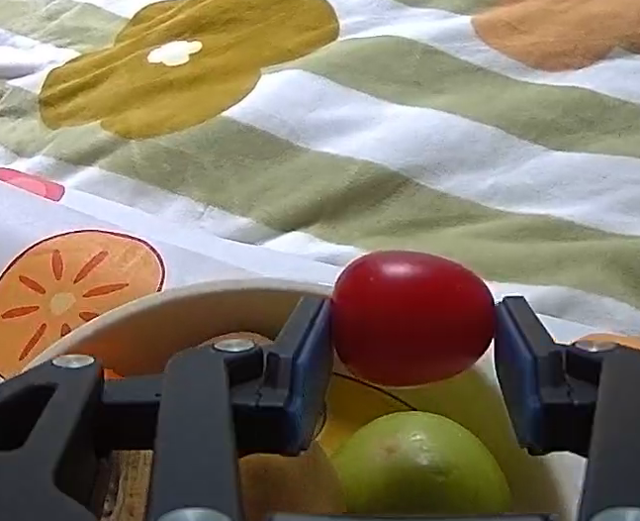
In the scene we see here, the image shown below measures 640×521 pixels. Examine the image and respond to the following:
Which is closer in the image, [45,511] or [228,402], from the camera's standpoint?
[45,511]

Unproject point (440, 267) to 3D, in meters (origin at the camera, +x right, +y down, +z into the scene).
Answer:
(0.023, 0.002, 0.143)

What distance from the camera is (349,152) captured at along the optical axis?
22.25 inches

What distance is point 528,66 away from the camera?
1.962 feet

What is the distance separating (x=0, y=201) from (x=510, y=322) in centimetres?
30.3

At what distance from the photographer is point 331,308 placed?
145 millimetres

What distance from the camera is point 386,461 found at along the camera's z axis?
0.19 meters

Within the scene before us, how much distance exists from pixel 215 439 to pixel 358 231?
0.46 meters

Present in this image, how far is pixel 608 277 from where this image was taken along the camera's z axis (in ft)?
1.50

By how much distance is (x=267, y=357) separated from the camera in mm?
113

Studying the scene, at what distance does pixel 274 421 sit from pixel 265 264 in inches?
8.59

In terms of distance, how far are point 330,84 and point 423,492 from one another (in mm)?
481

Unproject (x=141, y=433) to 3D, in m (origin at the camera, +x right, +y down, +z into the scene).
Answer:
(-0.024, 0.024, 0.096)

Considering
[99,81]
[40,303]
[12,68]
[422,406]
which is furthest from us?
[12,68]

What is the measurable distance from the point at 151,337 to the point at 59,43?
63.1 centimetres

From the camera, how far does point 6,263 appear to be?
322mm

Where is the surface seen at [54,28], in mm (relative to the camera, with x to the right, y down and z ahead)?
(-316, -259, 796)

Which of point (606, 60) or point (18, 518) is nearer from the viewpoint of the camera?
point (18, 518)

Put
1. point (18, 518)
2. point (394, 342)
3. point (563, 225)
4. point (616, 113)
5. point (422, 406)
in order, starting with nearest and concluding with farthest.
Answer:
point (18, 518) < point (394, 342) < point (422, 406) < point (563, 225) < point (616, 113)

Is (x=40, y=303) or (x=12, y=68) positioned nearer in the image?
(x=40, y=303)

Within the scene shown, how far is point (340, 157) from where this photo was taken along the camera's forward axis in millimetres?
563

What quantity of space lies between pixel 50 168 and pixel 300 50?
253mm

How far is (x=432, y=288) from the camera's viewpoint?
14.0 centimetres
